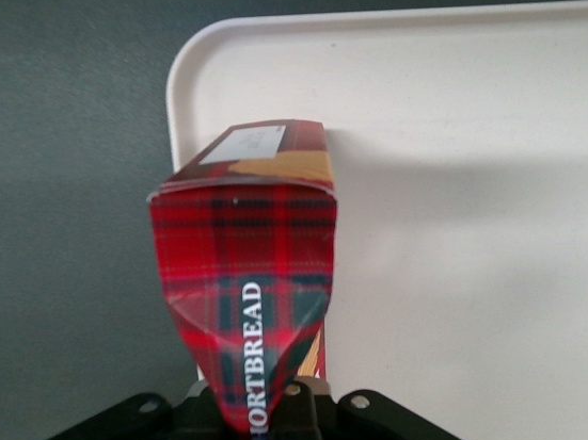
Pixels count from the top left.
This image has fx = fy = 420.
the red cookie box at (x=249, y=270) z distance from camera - 0.10 m
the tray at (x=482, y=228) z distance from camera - 0.21 m
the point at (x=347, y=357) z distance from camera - 0.23 m
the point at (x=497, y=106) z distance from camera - 0.20 m
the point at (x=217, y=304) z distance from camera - 0.11 m
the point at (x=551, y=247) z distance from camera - 0.21 m
